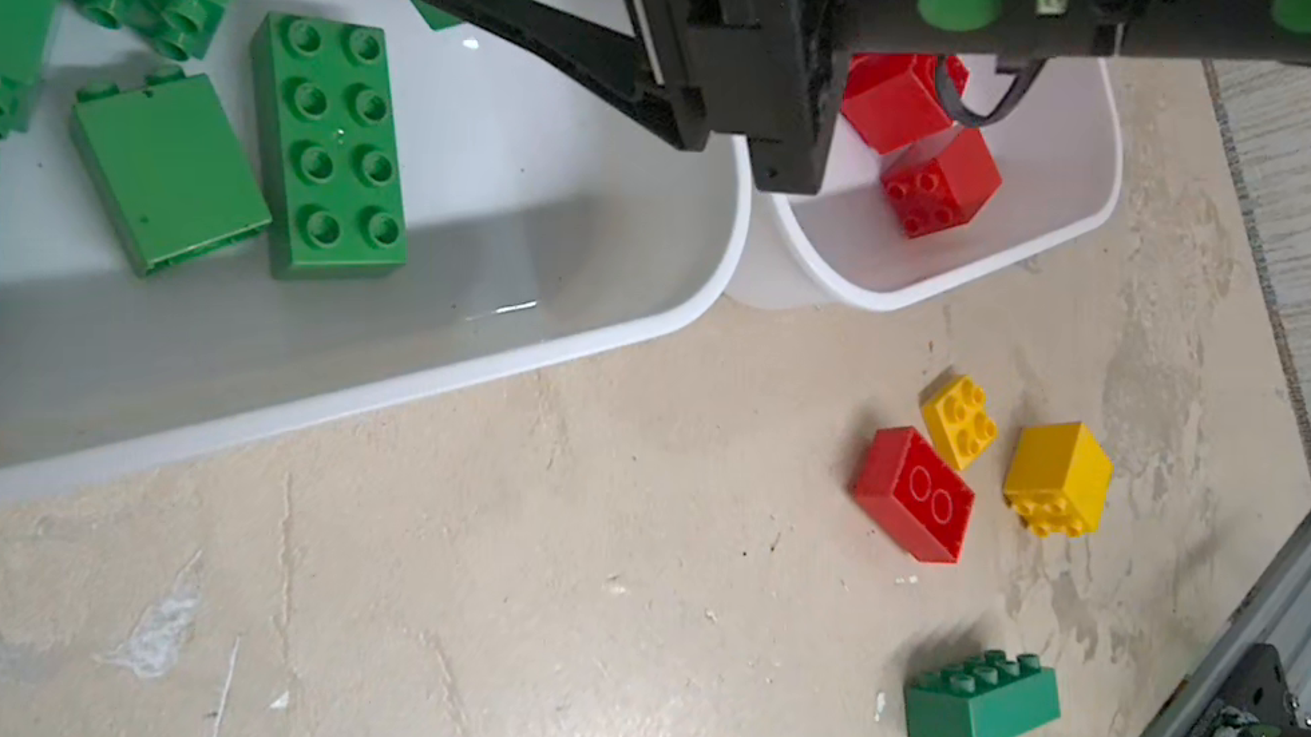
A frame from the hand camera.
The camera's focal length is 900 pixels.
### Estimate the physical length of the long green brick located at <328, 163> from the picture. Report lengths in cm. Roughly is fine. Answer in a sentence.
I'd guess 7 centimeters.

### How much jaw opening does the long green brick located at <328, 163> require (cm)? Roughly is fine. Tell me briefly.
About 3 centimeters across.

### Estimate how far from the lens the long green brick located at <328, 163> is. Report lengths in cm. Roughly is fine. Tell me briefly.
About 24 centimeters.

